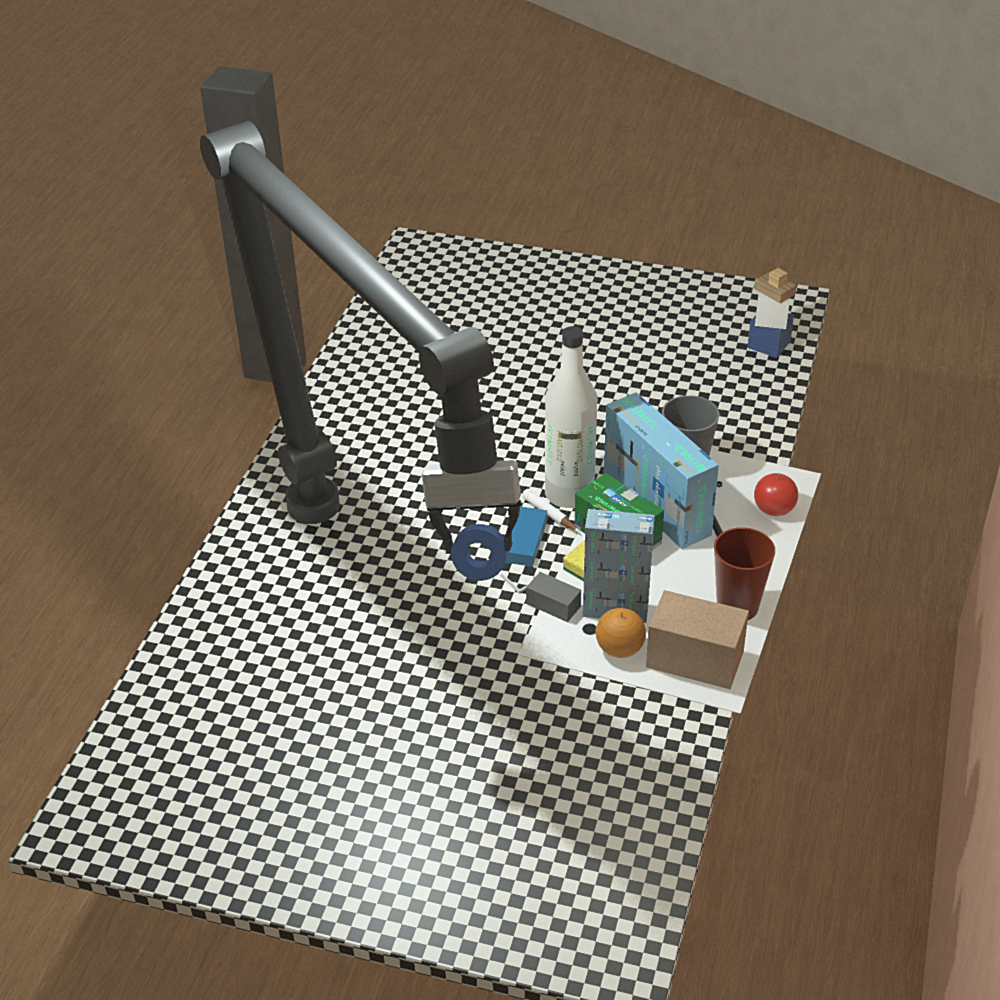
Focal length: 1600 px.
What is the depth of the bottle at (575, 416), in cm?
232.2
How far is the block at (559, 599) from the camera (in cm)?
225.7
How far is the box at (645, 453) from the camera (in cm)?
241.1
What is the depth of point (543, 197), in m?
4.58
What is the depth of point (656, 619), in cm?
213.7
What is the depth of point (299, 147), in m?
4.82
